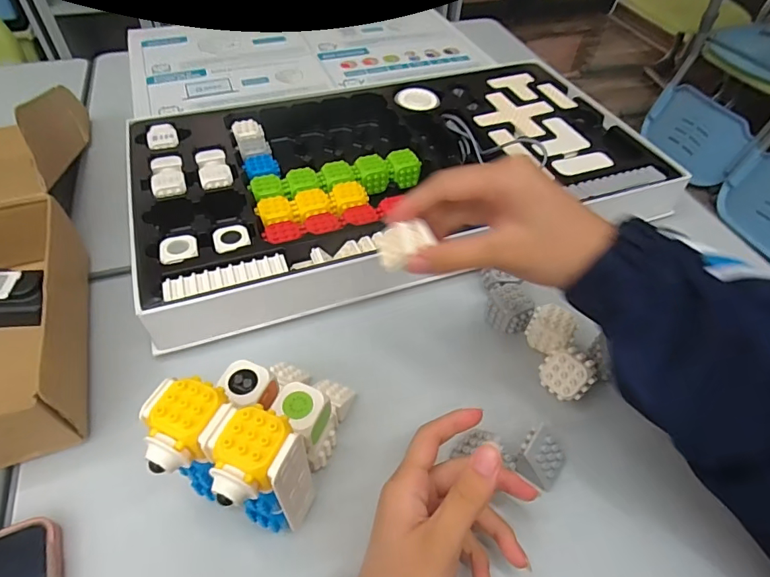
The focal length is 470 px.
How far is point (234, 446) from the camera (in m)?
0.26
